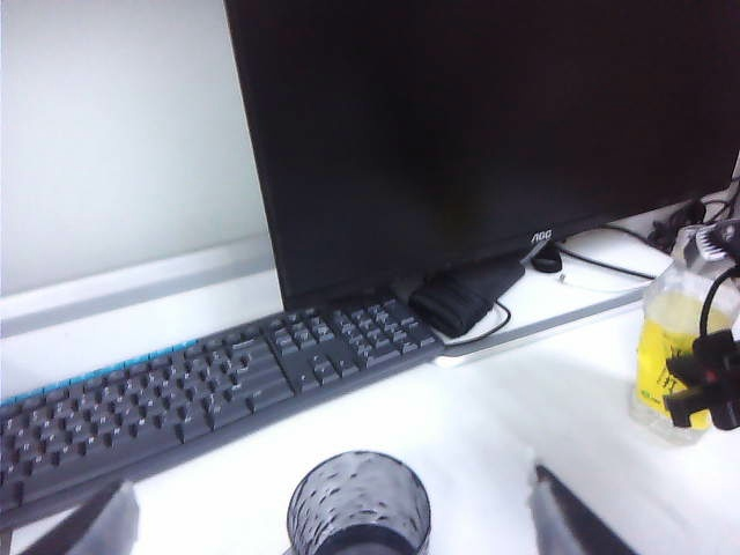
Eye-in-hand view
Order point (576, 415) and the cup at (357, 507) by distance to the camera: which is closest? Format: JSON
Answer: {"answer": "cup at (357, 507)"}
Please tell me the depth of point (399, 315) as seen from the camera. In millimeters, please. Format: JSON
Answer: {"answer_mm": 547}
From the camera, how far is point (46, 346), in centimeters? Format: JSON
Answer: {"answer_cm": 48.2}
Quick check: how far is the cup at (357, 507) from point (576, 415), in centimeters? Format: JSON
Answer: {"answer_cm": 21.9}
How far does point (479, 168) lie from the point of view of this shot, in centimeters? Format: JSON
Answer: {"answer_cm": 46.7}
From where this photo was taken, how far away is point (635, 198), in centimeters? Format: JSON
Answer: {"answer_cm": 56.7}
